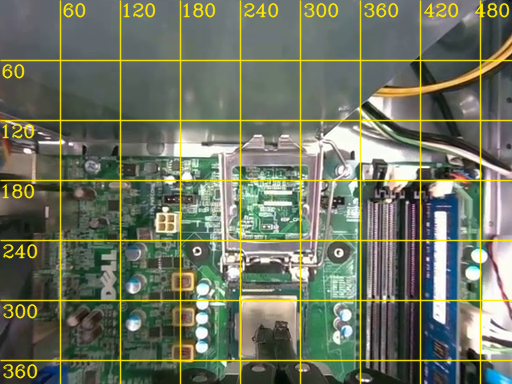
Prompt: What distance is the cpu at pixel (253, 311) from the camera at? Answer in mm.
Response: 180

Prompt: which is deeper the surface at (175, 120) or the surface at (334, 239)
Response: surface at (334, 239)

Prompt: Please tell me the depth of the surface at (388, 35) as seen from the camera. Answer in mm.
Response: 70

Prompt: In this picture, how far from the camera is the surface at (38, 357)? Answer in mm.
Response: 151

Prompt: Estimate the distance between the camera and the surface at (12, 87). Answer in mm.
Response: 104

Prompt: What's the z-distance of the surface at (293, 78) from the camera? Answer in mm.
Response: 94

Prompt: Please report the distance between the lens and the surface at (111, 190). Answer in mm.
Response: 186

